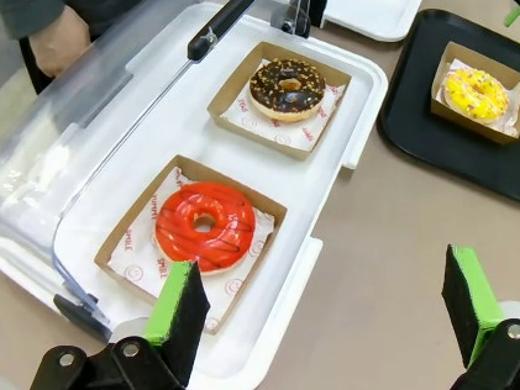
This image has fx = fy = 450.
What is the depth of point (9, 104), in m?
1.511
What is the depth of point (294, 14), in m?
0.596
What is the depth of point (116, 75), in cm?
33.4
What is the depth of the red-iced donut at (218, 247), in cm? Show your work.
Physical size ~ 9.2 cm
Opposite edges: (160, 209), (251, 242)
Apparent size = sqrt((251 - 160)**2 + (242 - 209)**2) = 97 px
Distance = focal length * physical size / apparent size = 450 * 9.2 / 97 = 42.7 cm
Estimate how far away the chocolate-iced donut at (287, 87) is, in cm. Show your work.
Physical size ~ 9.1 cm
Opposite edges: (250, 90), (324, 90)
Apparent size = 324 - 250 = 74 px
Distance = focal length * physical size / apparent size = 450 * 9.1 / 74 = 55.3 cm
